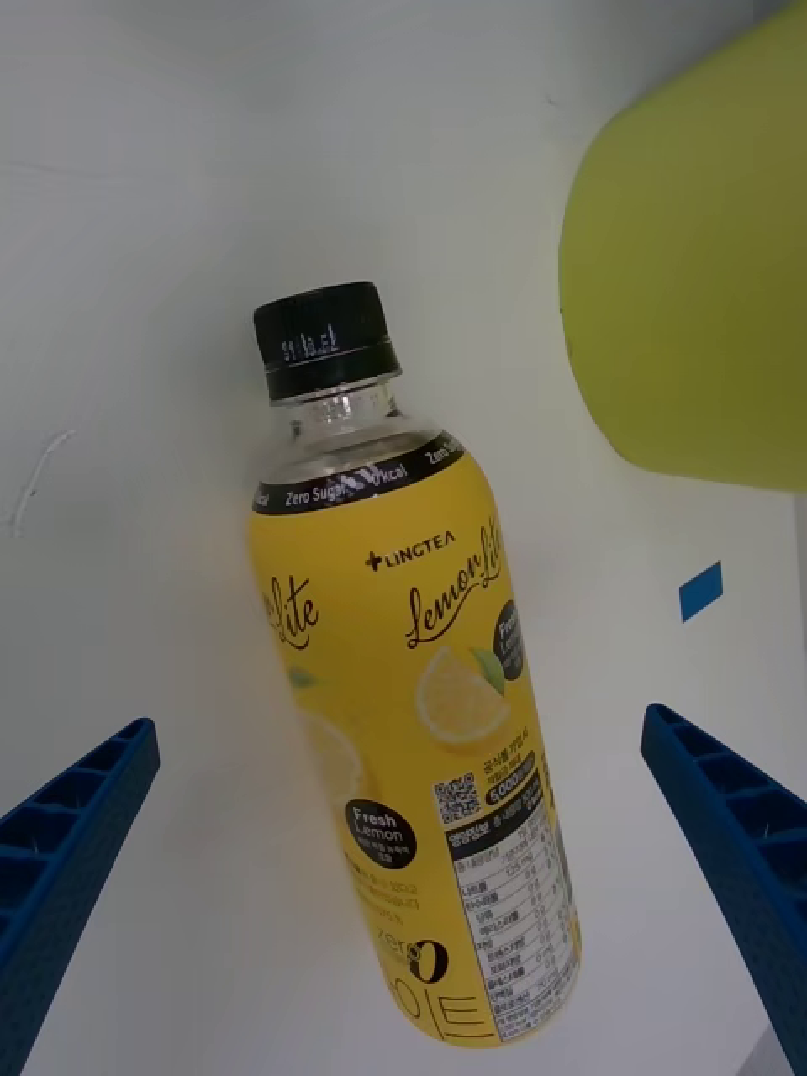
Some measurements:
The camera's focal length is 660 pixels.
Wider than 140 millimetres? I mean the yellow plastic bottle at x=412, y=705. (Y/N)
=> N
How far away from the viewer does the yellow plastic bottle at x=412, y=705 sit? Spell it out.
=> one hundred fifty millimetres
